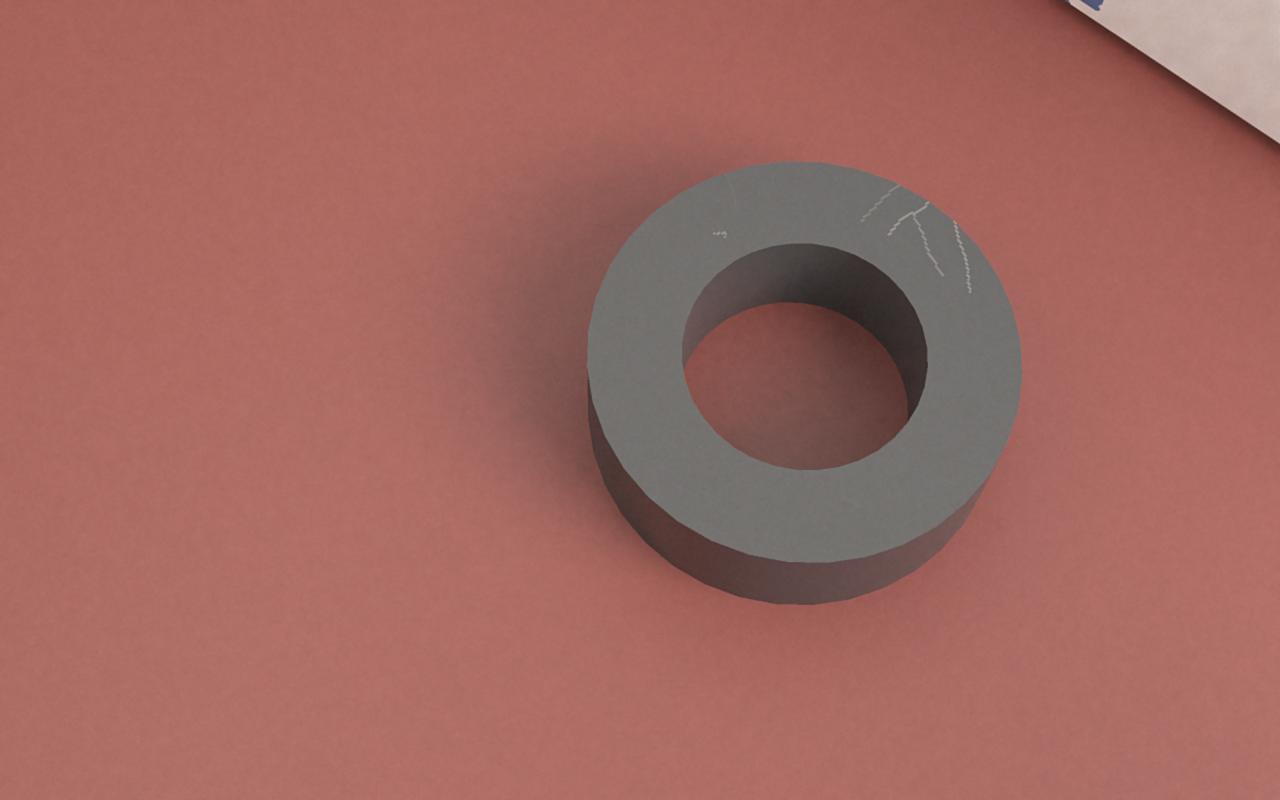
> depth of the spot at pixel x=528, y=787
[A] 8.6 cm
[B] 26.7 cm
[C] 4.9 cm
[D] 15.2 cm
B
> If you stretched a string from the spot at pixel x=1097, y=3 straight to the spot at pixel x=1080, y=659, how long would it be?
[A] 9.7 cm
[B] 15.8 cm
A
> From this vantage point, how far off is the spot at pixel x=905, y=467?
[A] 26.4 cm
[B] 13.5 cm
A
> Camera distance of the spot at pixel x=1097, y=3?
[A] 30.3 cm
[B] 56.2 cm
A
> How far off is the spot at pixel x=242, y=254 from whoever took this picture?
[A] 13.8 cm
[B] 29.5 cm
B
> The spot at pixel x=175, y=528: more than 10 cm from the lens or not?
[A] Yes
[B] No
A
